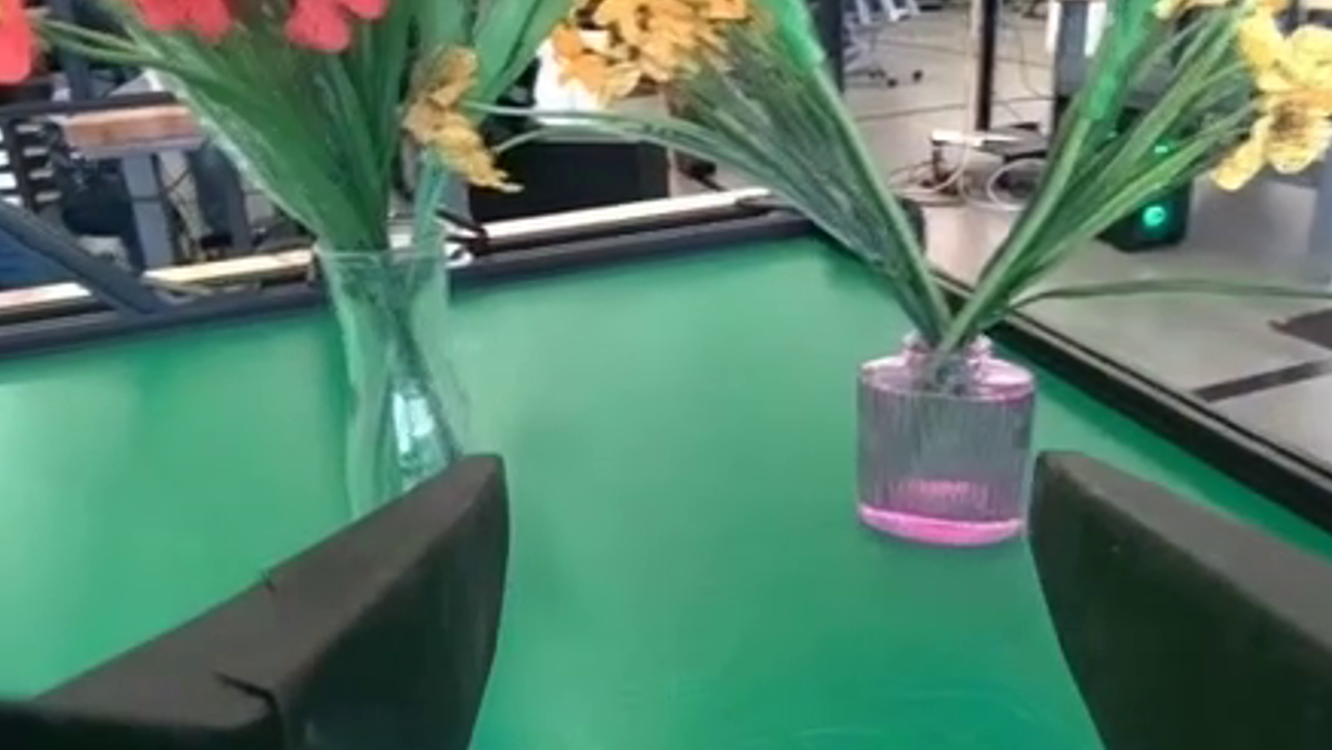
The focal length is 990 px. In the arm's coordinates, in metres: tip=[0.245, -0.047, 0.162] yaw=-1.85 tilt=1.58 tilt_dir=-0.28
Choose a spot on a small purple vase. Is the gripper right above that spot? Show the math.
Small purple vase: at (943, 403)
Going straight down, the gripper lands: below the image
Gap right in the image ≈ 0.092 m
Gap up in the image ≈ 0.252 m
Image right, in the arm's axes = (cos(yaw), sin(yaw)) = (cos(-1.85), sin(-1.85)) = (-0.276, -0.961)
Image up, in the arm's axes = (-sin(yaw), cos(yaw)) = (0.961, -0.276)
Move = gap right × image right + gap up × image up = 0.092 × (-0.276, -0.961) + 0.252 × (0.961, -0.276) = (0.217, -0.158) m
New position = tip + move = (0.245, -0.047) + (0.217, -0.158) = (0.462, -0.205) m
Length of the move = √(0.217² + (-0.158)²) = 0.268 m
Lined up (within 0.02 m)? 0.268 ≥ 0.02, so no
